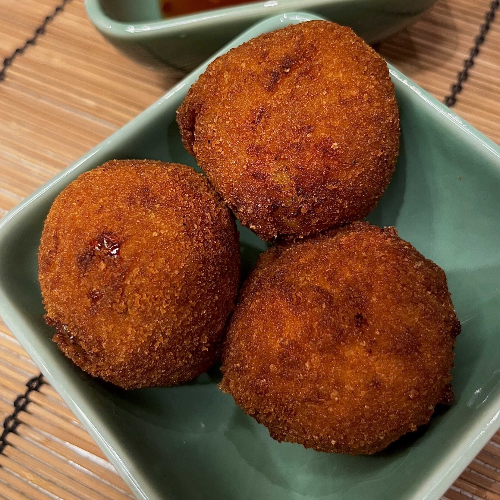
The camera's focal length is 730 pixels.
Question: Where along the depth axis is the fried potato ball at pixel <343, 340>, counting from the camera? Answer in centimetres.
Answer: ~15.0 cm

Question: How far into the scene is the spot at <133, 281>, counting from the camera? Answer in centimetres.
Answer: ~15.3 cm

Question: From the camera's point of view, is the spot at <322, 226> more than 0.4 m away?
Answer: No

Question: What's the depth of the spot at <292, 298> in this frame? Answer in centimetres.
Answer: ~15.6 cm

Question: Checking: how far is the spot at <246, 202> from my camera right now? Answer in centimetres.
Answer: ~16.3 cm

